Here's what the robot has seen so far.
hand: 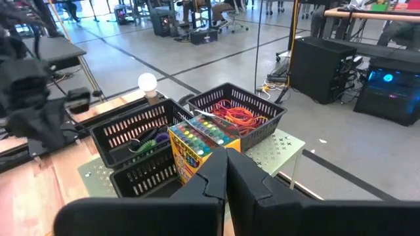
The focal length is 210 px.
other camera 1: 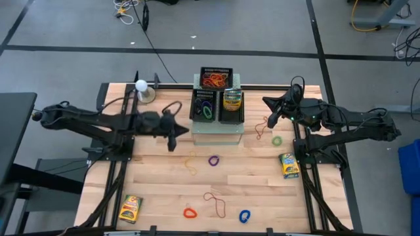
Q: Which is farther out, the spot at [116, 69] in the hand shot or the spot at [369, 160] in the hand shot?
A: spot at [116, 69] in the hand shot
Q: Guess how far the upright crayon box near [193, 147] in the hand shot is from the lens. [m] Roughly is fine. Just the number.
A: 0.2
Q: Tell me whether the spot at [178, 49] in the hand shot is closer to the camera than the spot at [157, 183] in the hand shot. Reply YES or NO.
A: NO
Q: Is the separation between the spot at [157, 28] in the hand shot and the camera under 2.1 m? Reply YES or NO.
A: NO
